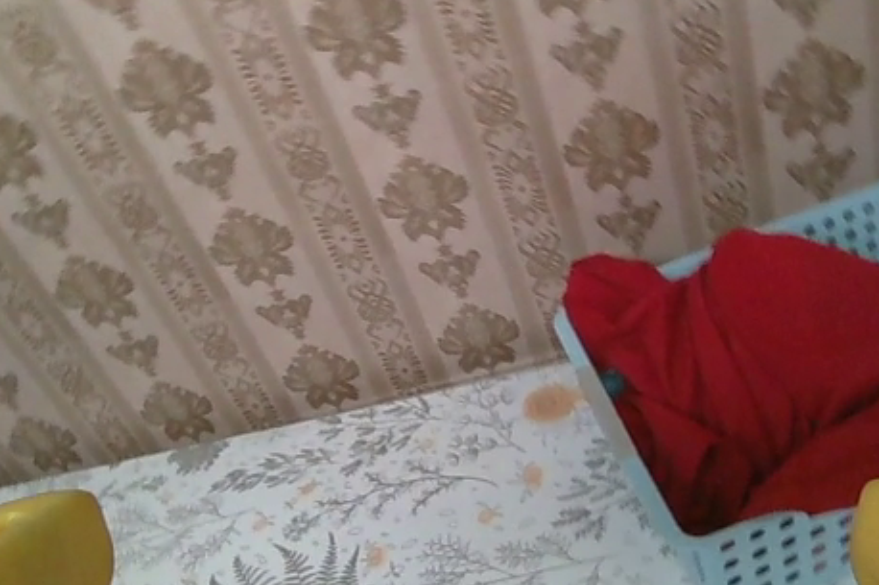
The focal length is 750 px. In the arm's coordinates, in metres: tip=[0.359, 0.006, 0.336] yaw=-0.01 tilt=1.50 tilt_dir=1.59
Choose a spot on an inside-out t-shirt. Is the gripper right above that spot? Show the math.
Inside-out t-shirt: at (793, 373)
Going straight down, the gripper lands: below the image
Offset right in the image ~ 0.103 m
Offset up in the image ~ 0.247 m
Image right, in the arm's axes = (cos(yaw), sin(yaw)) = (cos(-0.01), sin(-0.01)) = (1.000, -0.010)
Image up, in the arm's axes = (-sin(yaw), cos(yaw)) = (0.010, 1.000)
Move = offset right * image right + offset up * image up = 0.103 * (1.000, -0.010) + 0.247 * (0.010, 1.000) = (0.105, 0.246) m
Goal = tip + move = (0.359, 0.006) + (0.105, 0.246) = (0.464, 0.252) m
Length of the move = sqrt(0.105**2 + 0.246**2) = 0.267 m
Lined up (within 0.02 m)? 0.267 >= 0.02, so no
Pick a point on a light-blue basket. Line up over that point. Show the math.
Light-blue basket: at (755, 562)
Going straight down, the gripper lands: below the image
Offset right in the image ~ 0.051 m
Offset up in the image ~ 0.171 m
Image right, in the arm's axes = (cos(yaw), sin(yaw)) = (cos(-0.01), sin(-0.01)) = (1.000, -0.010)
Image up, in the arm's axes = (-sin(yaw), cos(yaw)) = (0.010, 1.000)
Move = offset right * image right + offset up * image up = 0.051 * (1.000, -0.010) + 0.171 * (0.010, 1.000) = (0.053, 0.170) m
Goal = tip + move = (0.359, 0.006) + (0.053, 0.170) = (0.412, 0.176) m
Length of the move = sqrt(0.053**2 + 0.170**2) = 0.178 m
Already lined up (within 0.02 m)? 0.178 >= 0.02, so no
